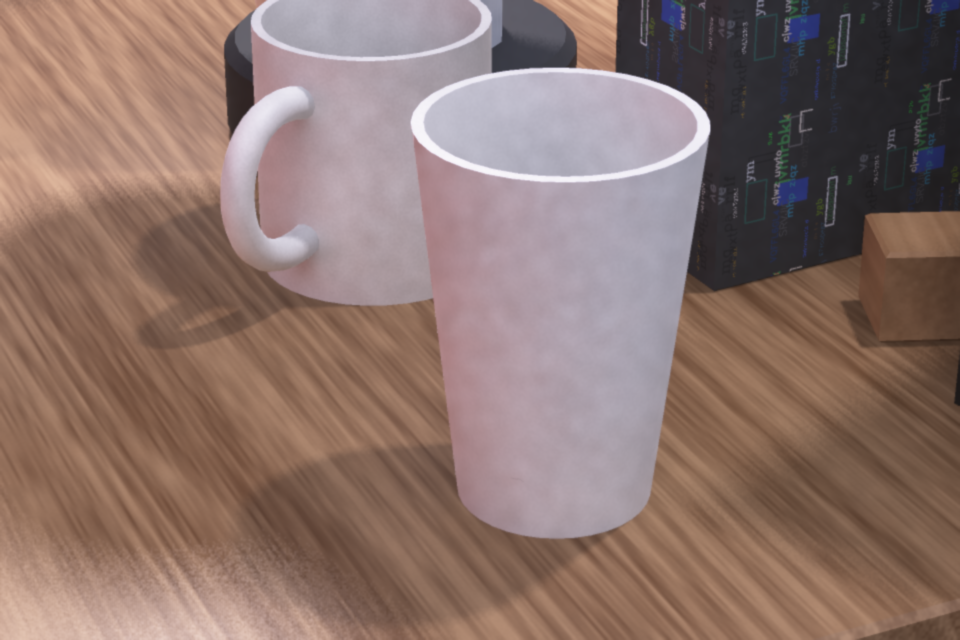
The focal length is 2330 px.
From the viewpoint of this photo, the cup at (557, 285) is 55.7 cm away.
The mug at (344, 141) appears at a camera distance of 69.3 cm.
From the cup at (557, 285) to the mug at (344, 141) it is 15.5 cm.
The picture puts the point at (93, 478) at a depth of 62.6 cm.
